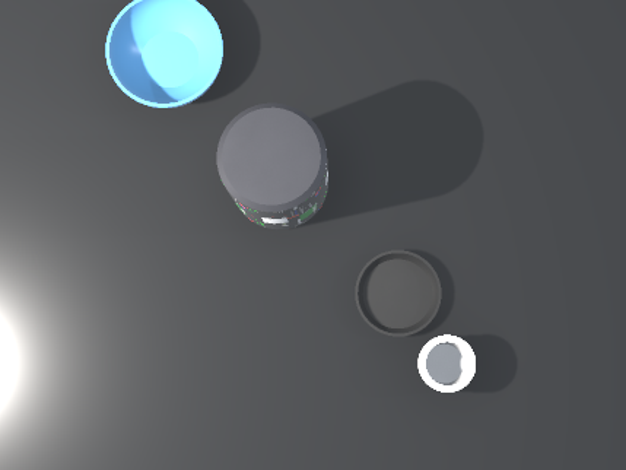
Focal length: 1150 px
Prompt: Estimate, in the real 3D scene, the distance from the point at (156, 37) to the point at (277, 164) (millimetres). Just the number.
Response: 187

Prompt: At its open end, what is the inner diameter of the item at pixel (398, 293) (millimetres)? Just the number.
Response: 60

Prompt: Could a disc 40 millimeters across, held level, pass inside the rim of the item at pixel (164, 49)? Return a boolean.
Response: True

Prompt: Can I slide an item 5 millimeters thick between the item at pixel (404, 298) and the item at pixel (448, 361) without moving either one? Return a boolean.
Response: True

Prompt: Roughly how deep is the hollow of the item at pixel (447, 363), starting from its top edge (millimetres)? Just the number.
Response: 26

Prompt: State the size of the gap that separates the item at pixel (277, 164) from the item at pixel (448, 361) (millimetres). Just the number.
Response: 128

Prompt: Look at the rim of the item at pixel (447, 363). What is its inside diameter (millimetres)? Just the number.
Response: 32

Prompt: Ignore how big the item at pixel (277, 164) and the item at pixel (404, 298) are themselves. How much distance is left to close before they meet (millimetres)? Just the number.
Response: 54

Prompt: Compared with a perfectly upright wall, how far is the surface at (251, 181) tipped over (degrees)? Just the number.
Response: 90

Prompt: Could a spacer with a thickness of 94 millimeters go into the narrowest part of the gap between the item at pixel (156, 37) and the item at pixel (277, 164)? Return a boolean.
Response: False

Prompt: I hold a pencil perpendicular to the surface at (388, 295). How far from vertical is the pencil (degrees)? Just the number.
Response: 0

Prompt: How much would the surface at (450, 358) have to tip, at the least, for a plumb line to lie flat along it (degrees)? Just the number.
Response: 89

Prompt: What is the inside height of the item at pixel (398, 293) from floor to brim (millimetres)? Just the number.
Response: 8

